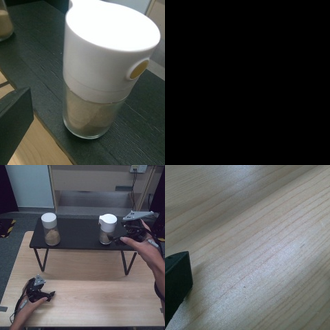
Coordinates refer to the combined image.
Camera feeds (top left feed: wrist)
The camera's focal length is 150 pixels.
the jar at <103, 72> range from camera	9.2 cm
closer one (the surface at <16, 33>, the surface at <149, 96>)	the surface at <149, 96>
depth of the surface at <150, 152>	16.9 cm
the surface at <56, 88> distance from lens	21.1 cm
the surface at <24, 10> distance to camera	35.5 cm
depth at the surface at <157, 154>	16.8 cm
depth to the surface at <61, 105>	19.4 cm
